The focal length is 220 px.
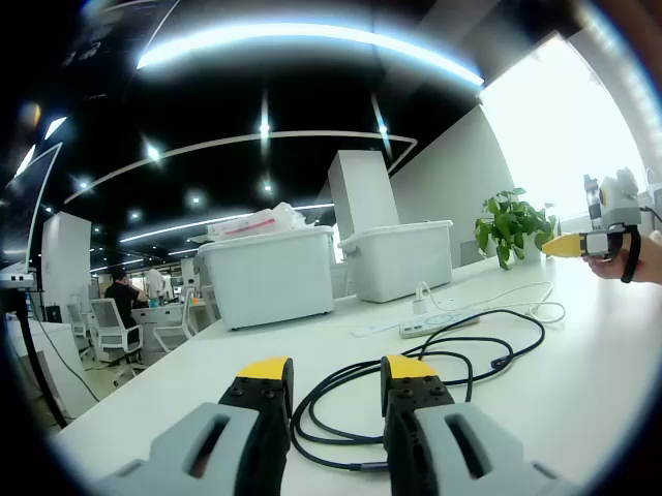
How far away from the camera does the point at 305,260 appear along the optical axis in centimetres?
66.1

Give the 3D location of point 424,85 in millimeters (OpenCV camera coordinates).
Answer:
(1119, -2166, 2045)

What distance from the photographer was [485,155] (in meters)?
2.151

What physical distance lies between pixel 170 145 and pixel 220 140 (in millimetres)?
904

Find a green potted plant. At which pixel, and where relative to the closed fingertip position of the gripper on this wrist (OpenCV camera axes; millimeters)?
(510, 224), offset (678, -159, 531)

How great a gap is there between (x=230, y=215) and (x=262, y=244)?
483.9 centimetres

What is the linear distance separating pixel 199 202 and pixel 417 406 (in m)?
5.054

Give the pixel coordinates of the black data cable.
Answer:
(473, 372)

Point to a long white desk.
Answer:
(579, 393)

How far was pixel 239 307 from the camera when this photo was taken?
0.607 metres

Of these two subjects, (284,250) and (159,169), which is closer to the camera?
(284,250)

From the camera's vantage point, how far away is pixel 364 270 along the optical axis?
2.449 feet

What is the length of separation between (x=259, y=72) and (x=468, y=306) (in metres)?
2.671

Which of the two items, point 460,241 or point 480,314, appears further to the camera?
point 460,241

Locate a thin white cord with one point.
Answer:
(550, 307)

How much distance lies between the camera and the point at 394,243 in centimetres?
69.6

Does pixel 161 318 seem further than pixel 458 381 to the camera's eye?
Yes

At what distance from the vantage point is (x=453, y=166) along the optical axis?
9.133 feet

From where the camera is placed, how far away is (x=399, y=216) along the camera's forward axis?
4.499 metres

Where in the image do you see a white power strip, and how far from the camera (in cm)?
[440, 324], 33.1 cm

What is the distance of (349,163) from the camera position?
3.133m

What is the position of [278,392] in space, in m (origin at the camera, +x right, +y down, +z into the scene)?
(-0.024, 0.056, 0.072)
